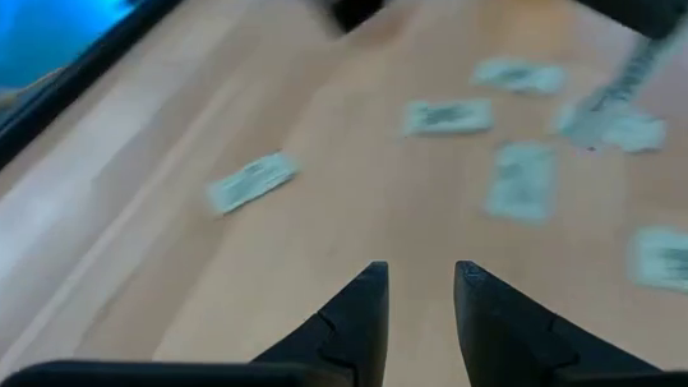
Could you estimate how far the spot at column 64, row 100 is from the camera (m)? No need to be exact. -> About 0.42m
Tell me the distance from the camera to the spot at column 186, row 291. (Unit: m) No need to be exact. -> About 0.26m
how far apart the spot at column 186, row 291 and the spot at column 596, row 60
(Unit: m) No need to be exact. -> About 0.35m
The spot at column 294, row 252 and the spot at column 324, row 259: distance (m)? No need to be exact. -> About 0.02m
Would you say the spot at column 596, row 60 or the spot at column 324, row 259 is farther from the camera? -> The spot at column 596, row 60
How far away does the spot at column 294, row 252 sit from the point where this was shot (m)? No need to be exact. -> About 0.26m
